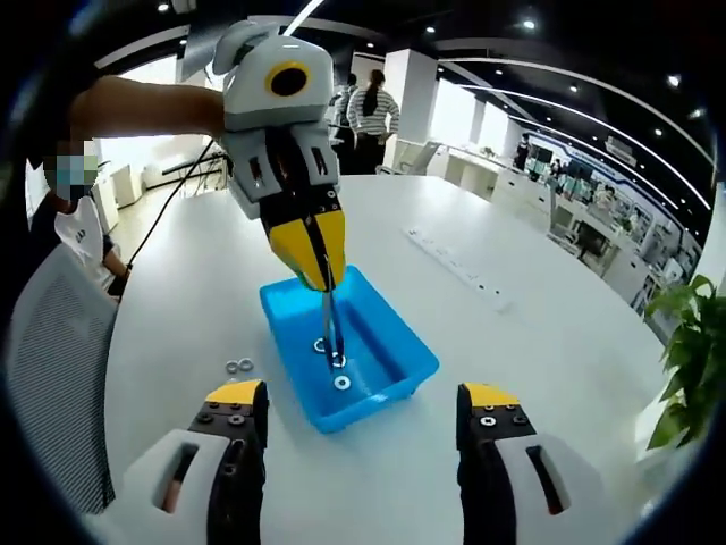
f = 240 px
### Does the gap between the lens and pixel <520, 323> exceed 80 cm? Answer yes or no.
No.

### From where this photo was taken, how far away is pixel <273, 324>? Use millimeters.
Around 213 mm.

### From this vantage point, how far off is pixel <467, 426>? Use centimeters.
Around 10 cm.

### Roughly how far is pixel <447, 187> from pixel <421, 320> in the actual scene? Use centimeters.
Around 83 cm.

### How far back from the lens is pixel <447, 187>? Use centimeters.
Around 95 cm.

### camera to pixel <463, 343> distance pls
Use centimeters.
Around 29 cm.

